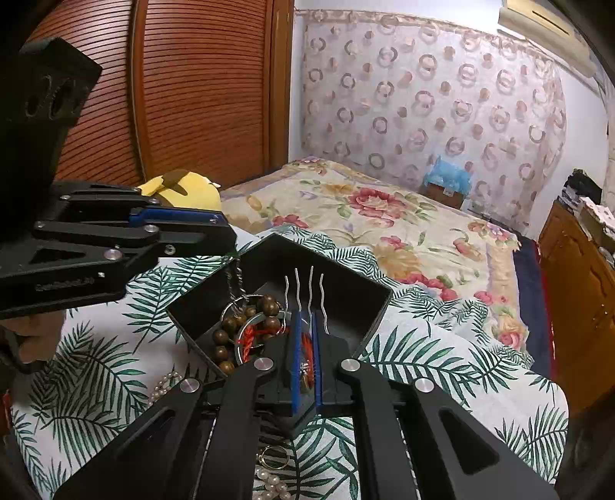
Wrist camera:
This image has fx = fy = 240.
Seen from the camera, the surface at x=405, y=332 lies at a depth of 8.1 inches.
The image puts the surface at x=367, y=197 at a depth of 42.8 inches.
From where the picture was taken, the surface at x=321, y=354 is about 3.4 inches away.
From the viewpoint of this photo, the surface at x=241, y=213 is 32.2 inches away.
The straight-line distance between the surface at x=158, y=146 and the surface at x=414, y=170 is 70.6 inches.
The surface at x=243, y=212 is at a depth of 32.6 inches.
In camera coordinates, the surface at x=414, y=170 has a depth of 67.3 inches.
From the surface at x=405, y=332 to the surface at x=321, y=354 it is 6.1 inches.
